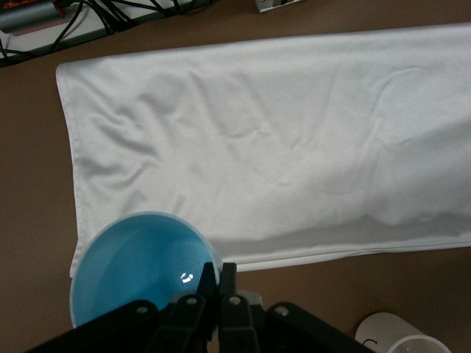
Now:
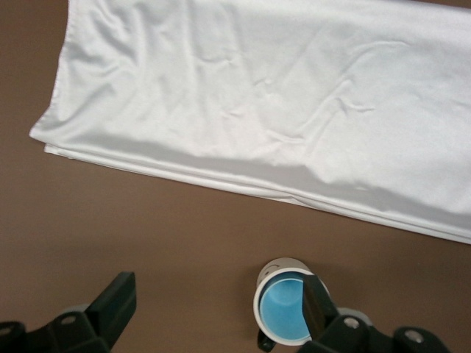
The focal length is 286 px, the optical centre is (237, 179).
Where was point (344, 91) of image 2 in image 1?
[379, 129]
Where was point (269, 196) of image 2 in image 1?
[345, 256]
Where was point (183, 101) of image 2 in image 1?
[225, 185]
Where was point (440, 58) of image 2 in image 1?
[454, 73]
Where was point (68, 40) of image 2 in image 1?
[76, 156]
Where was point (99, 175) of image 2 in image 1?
hidden
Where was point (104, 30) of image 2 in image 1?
[112, 134]
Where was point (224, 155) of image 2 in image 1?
[286, 229]
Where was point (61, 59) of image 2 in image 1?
[76, 180]
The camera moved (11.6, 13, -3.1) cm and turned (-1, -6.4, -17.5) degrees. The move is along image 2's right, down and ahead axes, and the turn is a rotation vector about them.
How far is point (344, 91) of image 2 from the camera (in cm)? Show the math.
Match in image 1: (379, 129)
Lens distortion: small
Without the rotation = (379, 129) rotated by (1, 6.4, 17.5) degrees = (431, 174)
Parallax in x = 431 − 344 = 87 px
Pixels from centre = 431 − 237 = 194 px
Depth = (focal length × move right − pixels from centre × move ahead) / parallax = (286 × 11.6 − 194 × (-3.1)) / 87 = (3317.6 − (-601.4)) / 87 = 3919 / 87 = 45.0 cm
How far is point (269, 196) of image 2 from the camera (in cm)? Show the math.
Match in image 1: (345, 256)
Lens distortion: small
Without the rotation = (345, 256) rotated by (1, 6.4, 17.5) degrees = (353, 289)
Parallax in y = 289 − 196 = 93 px
Pixels from centre = 289 − 179 = 110 px
Depth = (focal length × move down − pixels from centre × move ahead) / parallax = (286 × 13 − 110 × (-3.1)) / 93 = (3718 − (-341)) / 93 = 4059 / 93 = 43.6 cm
